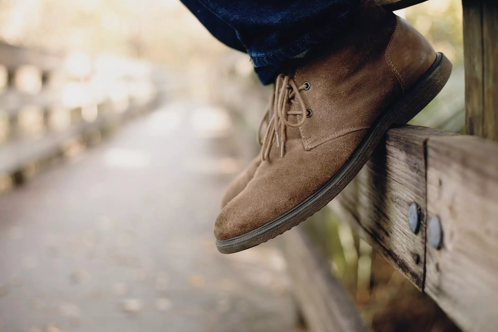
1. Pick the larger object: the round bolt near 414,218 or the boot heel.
boot heel
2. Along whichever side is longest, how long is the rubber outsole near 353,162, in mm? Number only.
308
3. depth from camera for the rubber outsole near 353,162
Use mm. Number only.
642
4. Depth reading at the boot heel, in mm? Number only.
655
